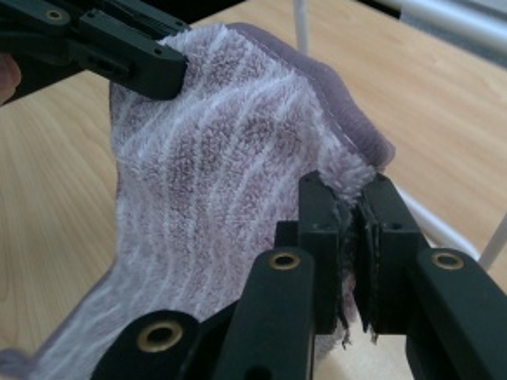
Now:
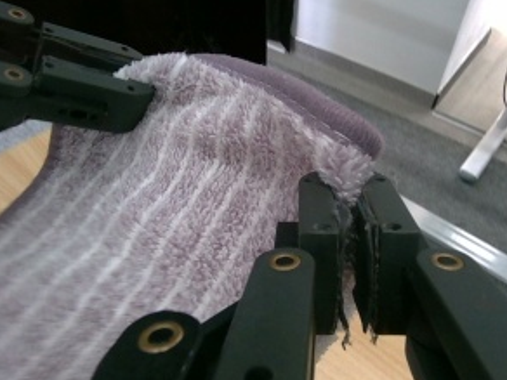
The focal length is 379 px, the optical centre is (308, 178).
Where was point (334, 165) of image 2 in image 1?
moved
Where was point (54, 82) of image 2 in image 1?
moved
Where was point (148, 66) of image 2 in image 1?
moved
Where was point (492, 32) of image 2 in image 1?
out of view
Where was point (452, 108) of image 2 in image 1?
out of view
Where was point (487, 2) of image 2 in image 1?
out of view
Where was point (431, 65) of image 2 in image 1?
out of view
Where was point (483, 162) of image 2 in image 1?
out of view
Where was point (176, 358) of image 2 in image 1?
on the gripper
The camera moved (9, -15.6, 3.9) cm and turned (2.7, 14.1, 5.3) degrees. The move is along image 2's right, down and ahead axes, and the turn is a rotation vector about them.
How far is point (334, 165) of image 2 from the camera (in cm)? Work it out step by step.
Match in image 1: it moved, so can't triangulate
Depth by eye ≈ 11.4 cm
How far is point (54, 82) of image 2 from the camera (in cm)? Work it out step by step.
Match in image 1: it moved, so can't triangulate
Depth by eye ≈ 13.1 cm
